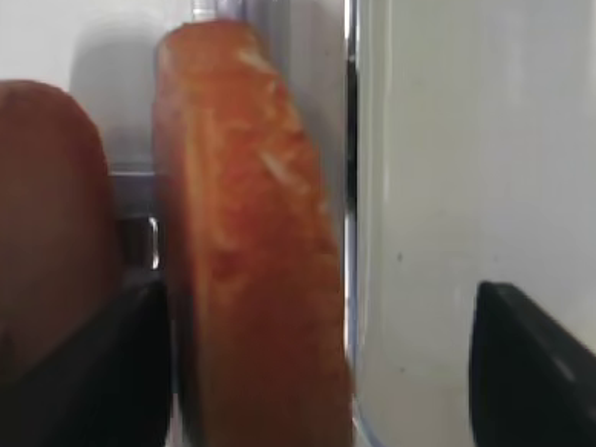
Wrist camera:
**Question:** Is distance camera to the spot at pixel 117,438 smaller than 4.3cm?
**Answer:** no

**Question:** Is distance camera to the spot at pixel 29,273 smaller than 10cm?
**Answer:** no

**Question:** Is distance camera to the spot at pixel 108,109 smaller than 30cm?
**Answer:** yes

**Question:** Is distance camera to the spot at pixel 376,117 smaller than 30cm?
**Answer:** yes

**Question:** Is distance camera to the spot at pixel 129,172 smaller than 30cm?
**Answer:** yes

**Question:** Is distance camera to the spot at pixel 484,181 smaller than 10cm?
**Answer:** no

